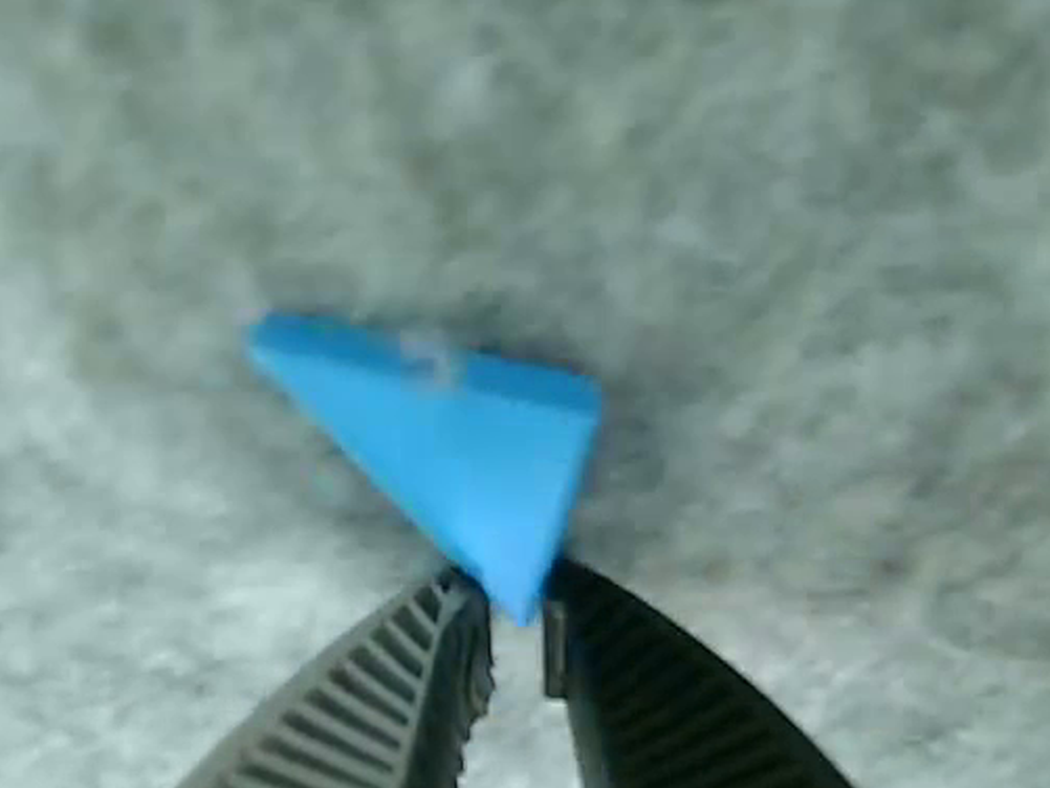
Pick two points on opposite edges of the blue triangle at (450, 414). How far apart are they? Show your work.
True size ≈ 1.9 cm
Opposite edges: (378, 488), (506, 358)
Apparent size = √((506 - 378)² + (488 - 358)²) = 182 px
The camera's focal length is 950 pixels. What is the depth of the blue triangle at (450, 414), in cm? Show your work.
Depth = focal length × true size / apparent size = 950 × 1.9 / 182 = 9.9 cm
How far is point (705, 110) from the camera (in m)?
0.08
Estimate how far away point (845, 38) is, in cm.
8.2
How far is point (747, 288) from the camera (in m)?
0.09
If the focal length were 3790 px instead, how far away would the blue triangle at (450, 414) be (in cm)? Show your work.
Depth = focal length × true size / apparent size = 3790 × 1.9 / 182 = 39.6 cm
